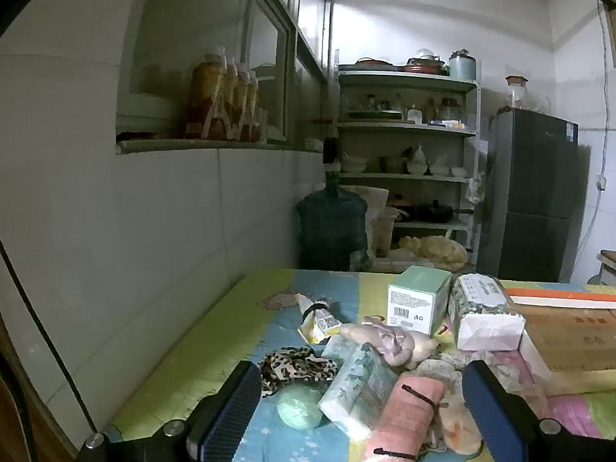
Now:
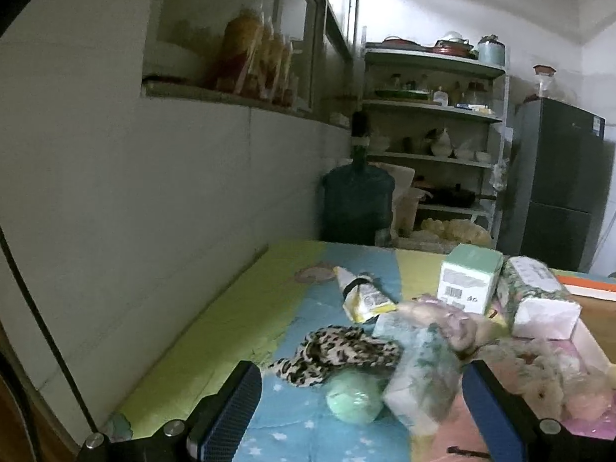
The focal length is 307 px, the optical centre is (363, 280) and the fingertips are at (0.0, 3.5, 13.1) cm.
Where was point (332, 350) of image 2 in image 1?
[278, 368]
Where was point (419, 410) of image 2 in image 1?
[349, 417]
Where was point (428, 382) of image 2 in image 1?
[357, 394]
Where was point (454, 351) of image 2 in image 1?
[389, 366]
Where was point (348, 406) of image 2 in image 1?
[290, 414]
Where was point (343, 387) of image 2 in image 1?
[286, 399]
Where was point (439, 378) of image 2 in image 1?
[369, 390]
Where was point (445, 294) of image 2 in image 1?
[394, 314]
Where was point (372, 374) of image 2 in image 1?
[313, 388]
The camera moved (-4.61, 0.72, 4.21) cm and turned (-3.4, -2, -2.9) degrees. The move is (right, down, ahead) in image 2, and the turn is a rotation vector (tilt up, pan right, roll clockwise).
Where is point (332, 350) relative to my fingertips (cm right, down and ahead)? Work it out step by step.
Same point in image 1: (278, 368)
Lens distortion: too large to triangulate
Depth by eye ≈ 21.7 cm
Right of the camera ≈ -2.2 cm
Down from the camera ≈ 5.1 cm
Offset = (right, down, depth) − fingertips = (-2.2, 5.1, 21.7) − (0.0, 3.5, 13.1) = (-2.2, 1.6, 8.6) cm
If I closed now, would that point be between the fingertips? no
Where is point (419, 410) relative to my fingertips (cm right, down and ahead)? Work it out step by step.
Same point in image 1: (349, 417)
Lens distortion: too large to triangulate
Depth by eye ≈ 19.3 cm
Right of the camera ≈ 3.8 cm
Down from the camera ≈ 8.9 cm
Offset = (right, down, depth) − fingertips = (3.8, 8.9, 19.3) − (0.0, 3.5, 13.1) = (3.8, 5.4, 6.2) cm
If I closed now, would that point be between the fingertips? no
